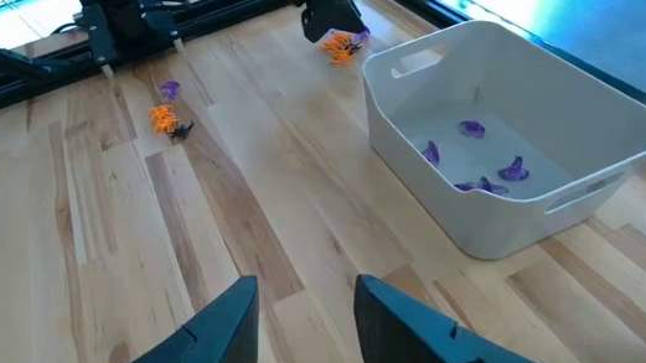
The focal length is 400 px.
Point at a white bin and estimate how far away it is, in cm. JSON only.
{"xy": [557, 118], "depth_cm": 33.7}
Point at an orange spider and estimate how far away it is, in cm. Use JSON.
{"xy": [165, 122], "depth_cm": 47.5}
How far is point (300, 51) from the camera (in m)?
0.53
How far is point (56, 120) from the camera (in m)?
0.52
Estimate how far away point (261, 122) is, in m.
0.46
